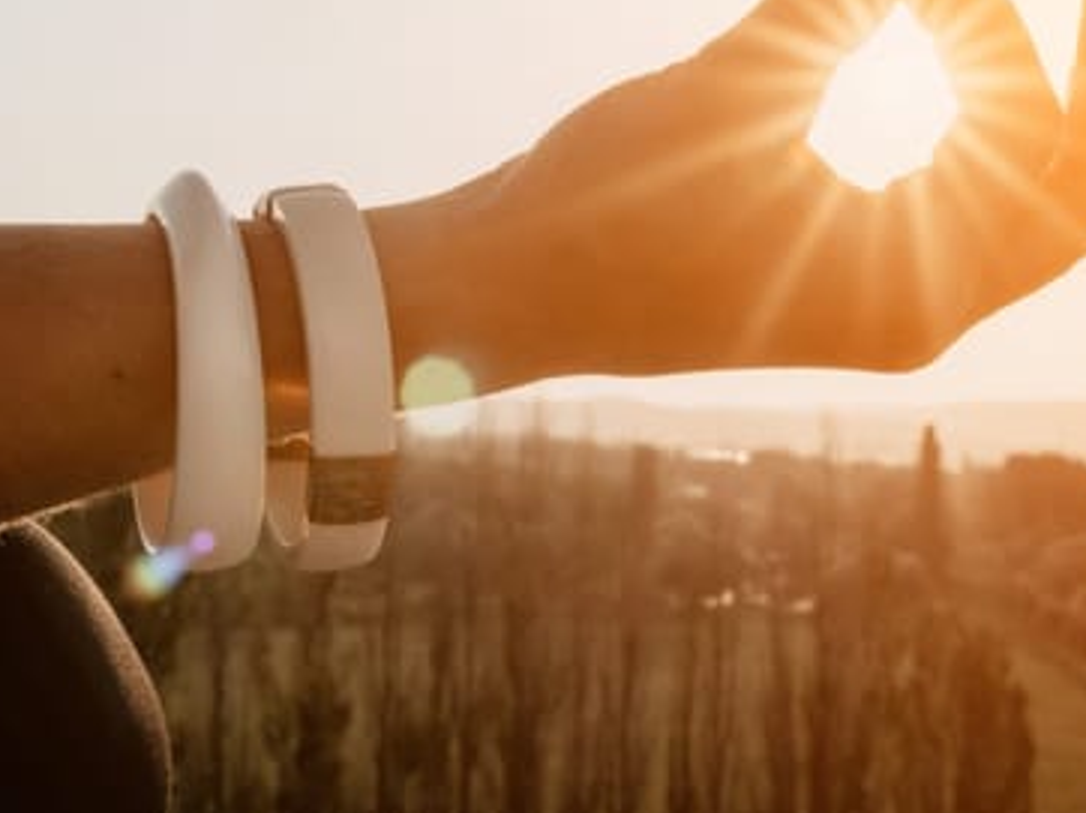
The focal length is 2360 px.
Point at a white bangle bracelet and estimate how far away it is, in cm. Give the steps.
Location: (208, 388)
Endpoints: (199, 175), (211, 568)
Apparent size = √((211 - 199)² + (568 - 175)²) = 393 px
Physical size ≈ 7.8 cm
Distance = focal length · physical size / apparent size = 2360 · 7.8 / 393 = 46.8 cm
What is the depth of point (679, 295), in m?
0.541
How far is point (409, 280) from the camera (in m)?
0.507
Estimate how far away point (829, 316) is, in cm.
55.2
